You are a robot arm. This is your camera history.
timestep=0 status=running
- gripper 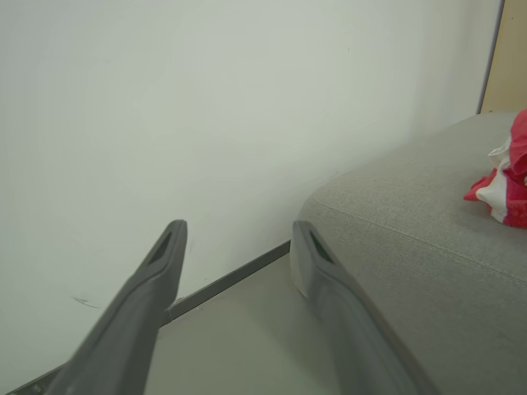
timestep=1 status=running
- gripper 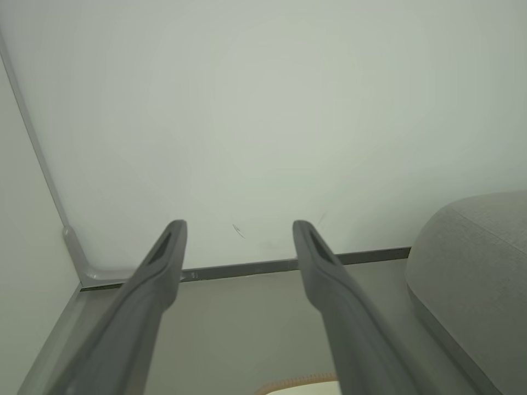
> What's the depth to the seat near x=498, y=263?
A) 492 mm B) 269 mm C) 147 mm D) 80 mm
A
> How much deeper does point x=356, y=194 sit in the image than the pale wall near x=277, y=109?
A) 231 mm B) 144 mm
B
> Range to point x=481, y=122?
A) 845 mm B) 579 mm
A
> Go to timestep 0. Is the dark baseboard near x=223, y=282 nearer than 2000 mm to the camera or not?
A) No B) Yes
B
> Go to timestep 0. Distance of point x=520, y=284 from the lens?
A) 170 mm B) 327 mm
B
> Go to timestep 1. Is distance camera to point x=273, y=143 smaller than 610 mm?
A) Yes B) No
B
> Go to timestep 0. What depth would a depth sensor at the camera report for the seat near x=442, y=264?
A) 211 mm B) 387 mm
B
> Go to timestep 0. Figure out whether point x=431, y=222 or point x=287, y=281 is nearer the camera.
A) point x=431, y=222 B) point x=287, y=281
A
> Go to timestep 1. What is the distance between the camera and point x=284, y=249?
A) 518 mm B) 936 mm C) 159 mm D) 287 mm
B
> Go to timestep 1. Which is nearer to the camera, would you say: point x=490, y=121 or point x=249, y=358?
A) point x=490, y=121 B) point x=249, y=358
B
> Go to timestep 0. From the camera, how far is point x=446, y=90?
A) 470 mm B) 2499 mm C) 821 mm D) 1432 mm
D
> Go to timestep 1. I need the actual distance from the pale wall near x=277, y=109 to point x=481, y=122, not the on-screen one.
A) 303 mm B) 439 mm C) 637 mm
C
